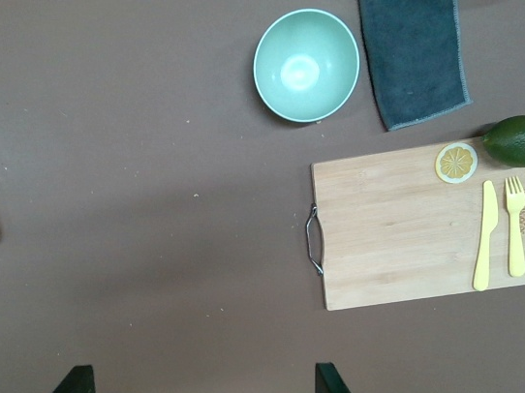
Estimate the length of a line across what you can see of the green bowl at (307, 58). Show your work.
Physical span ~ 13.1 cm
Opposite edges: (254, 65), (358, 65)
Apparent span = 358 - 254 = 104 px
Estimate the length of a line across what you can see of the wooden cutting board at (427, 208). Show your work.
Physical span ~ 23.4 cm
Opposite edges: (420, 147), (439, 295)
Apparent span = sqrt((439 - 420)**2 + (295 - 147)**2) = 149 px
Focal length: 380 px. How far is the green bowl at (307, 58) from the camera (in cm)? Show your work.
Depth = focal length * physical span / apparent span = 380 * 13.1 / 104 = 47.9 cm
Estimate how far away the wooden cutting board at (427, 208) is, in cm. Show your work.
Depth = focal length * physical span / apparent span = 380 * 23.4 / 149 = 59.7 cm
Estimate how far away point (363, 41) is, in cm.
50.8
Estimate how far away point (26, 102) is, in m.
0.537
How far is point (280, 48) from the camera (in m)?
0.491
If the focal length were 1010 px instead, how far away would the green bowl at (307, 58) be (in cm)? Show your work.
Depth = focal length * physical span / apparent span = 1010 * 13.1 / 104 = 127.2 cm
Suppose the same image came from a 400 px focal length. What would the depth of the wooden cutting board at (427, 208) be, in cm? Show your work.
Depth = focal length * physical span / apparent span = 400 * 23.4 / 149 = 62.8 cm
